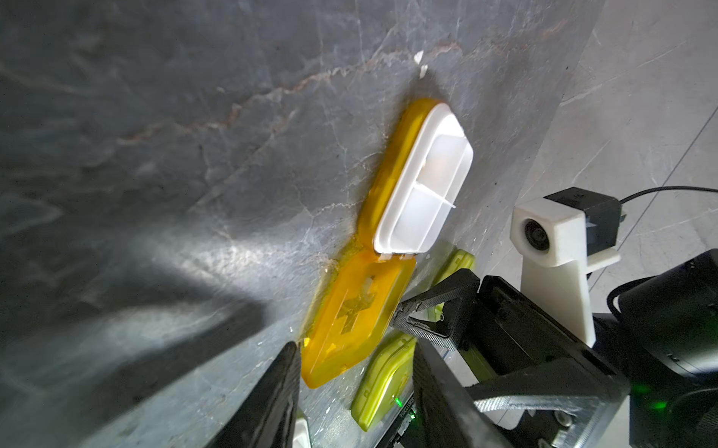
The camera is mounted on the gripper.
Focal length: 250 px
**Under 34 cm from the camera, the point at <488, 47>? Reply YES or NO.**
YES

**How far away does the point at <151, 359> sit from the point where this was shot?**
6.8 cm

**Which of these is closer to the viewer: the point at <63, 146> or the point at <417, 120>?**
the point at <63, 146>

**is the point at <315, 74> further away than 4 cm from cam
Reply YES or NO.**
YES

